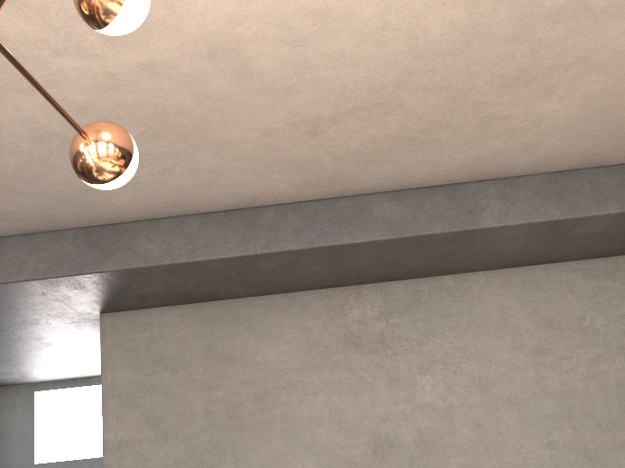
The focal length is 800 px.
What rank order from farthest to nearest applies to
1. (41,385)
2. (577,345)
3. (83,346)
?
1. (41,385)
2. (83,346)
3. (577,345)

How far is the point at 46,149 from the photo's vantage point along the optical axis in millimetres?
3966

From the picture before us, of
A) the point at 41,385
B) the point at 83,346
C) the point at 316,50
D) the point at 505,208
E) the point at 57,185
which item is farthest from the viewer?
the point at 41,385

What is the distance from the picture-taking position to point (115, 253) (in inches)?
186

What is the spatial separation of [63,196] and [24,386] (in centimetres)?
319

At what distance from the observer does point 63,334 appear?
574cm

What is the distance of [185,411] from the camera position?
5072 millimetres

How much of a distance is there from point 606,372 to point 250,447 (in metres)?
2.31

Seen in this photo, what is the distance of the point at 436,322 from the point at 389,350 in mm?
364

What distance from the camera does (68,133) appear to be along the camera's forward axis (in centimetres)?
386

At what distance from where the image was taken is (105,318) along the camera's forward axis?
5.36 meters

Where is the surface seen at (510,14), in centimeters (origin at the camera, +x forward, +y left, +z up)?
(336, -79, 87)

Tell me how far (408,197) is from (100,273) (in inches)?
73.1

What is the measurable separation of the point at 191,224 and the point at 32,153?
106 centimetres

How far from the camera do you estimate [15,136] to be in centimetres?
384

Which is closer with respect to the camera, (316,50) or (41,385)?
(316,50)

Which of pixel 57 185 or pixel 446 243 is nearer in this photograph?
pixel 57 185

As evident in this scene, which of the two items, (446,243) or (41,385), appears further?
(41,385)

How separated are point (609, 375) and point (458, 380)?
943mm

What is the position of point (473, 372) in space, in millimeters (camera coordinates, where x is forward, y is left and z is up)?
(5022, -1033, -885)

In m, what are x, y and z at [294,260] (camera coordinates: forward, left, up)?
(4.79, 0.11, -0.16)

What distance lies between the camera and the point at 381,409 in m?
4.98

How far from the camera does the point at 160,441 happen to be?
16.4ft
